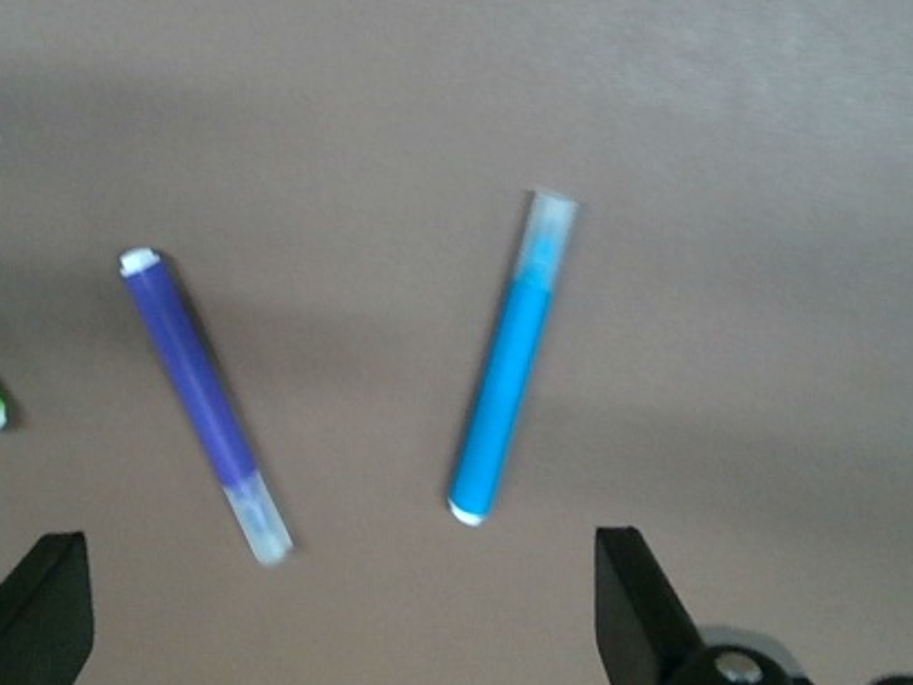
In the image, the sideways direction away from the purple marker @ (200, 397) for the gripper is right.
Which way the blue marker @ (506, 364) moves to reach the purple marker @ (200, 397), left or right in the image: left.
